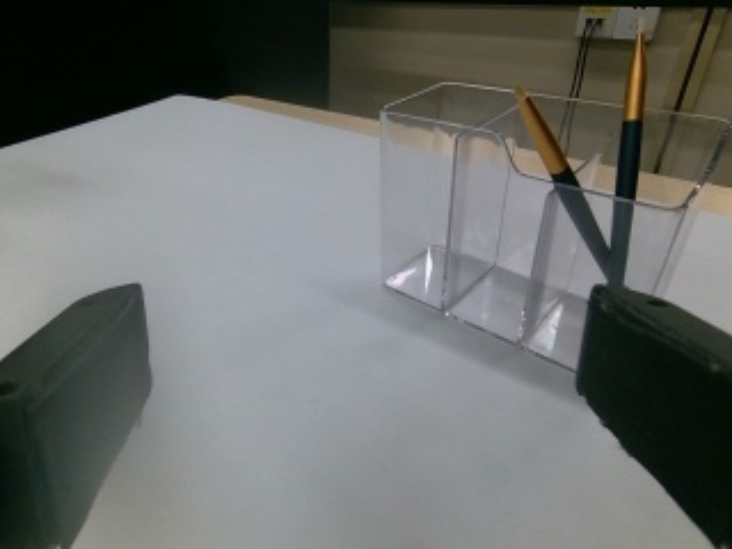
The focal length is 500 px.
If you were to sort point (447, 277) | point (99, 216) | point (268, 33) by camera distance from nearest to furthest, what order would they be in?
point (447, 277) < point (99, 216) < point (268, 33)

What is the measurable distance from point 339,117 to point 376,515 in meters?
0.536

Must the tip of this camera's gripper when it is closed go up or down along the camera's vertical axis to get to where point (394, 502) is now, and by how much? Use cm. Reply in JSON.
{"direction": "down", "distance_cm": 7.4}

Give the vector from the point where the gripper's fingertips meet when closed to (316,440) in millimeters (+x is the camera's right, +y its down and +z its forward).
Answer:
(-18, 60, 84)

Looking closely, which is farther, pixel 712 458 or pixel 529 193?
pixel 529 193

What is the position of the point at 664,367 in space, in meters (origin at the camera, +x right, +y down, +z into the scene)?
(0.044, 0.014, 0.078)

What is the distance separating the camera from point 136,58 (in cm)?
109.3

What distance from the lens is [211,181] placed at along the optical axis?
0.415 meters

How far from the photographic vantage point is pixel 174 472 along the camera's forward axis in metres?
0.184

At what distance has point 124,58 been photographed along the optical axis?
1.073 metres

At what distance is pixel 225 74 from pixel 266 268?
1129 millimetres

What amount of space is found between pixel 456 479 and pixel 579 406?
0.065 m

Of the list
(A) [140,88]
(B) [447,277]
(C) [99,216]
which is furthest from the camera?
(A) [140,88]

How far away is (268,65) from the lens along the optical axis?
4.352ft

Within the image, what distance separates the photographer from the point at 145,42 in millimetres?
1096

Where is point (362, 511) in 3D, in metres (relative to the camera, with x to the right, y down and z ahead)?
(-0.001, 0.082, 0.172)

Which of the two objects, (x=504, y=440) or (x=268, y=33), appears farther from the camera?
(x=268, y=33)

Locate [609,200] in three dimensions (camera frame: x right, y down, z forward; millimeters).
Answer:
(84, -26, 181)

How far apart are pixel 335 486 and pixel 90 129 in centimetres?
54.2

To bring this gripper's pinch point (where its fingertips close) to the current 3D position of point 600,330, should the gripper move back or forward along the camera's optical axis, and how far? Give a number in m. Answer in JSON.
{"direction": "back", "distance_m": 0.023}

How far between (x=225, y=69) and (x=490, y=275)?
122.5 centimetres

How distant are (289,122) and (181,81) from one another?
2.641 ft

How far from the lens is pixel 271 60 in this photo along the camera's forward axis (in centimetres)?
132.9

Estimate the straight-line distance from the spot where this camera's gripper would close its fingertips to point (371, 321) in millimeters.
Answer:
148

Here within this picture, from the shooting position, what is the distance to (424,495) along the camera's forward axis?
0.178 m

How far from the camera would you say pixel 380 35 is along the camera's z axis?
5.394ft

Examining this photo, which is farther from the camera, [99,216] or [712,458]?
[99,216]
